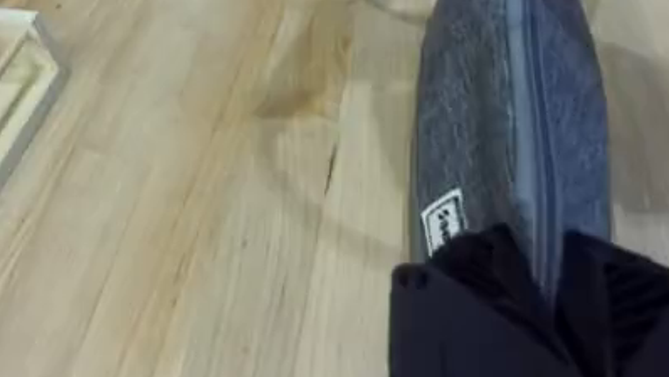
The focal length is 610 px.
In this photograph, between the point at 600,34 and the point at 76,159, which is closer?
the point at 76,159

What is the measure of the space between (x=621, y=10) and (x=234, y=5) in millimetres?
240

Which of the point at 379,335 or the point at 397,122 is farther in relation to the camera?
the point at 397,122

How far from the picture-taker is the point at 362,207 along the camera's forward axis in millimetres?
292

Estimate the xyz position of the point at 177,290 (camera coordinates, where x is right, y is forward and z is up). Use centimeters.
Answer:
(-6.8, 27.4, -4.5)

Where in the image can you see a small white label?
(444, 223)

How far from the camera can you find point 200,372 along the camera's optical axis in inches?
9.85

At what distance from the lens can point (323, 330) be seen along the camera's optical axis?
0.839ft

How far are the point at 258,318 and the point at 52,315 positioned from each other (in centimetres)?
8.9

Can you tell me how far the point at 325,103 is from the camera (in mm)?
336

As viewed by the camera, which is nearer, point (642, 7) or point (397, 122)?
point (397, 122)

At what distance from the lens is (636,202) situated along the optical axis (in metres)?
0.28

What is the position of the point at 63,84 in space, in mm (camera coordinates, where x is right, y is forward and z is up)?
(-154, 363, 59)

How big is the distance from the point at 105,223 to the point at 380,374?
15.1cm

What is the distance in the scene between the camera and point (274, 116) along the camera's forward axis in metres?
0.33

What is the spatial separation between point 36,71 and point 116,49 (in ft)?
0.15

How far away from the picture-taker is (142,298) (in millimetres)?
273

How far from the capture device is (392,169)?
0.30 metres
